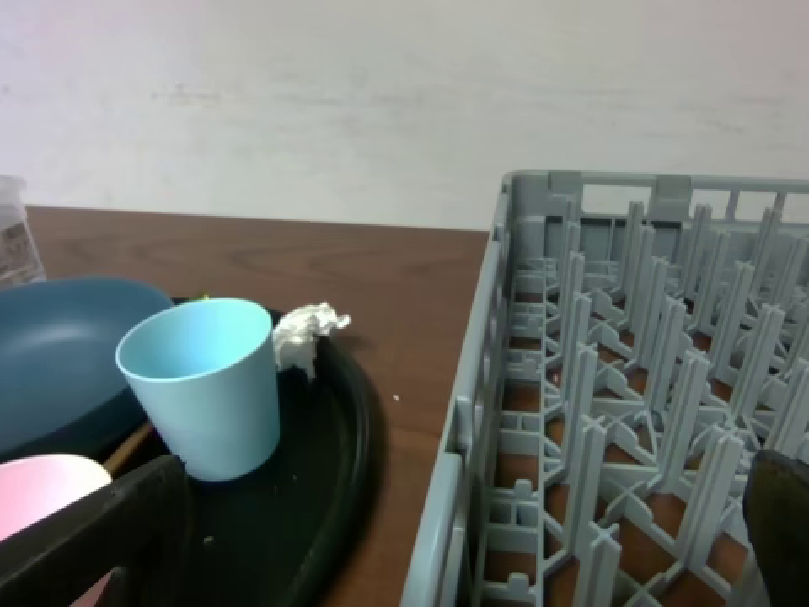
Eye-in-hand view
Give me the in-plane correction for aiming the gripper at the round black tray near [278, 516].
10.1 cm to the left and 15.5 cm down.
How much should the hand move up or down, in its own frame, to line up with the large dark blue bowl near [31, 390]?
Move 14.1 cm down.
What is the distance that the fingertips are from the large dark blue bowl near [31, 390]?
41.3 cm in a straight line.
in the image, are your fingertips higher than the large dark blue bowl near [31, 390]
No.
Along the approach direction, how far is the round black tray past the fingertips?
14.5 cm along the approach axis.
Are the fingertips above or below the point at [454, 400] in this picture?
In the picture, the fingertips are below the point at [454, 400].
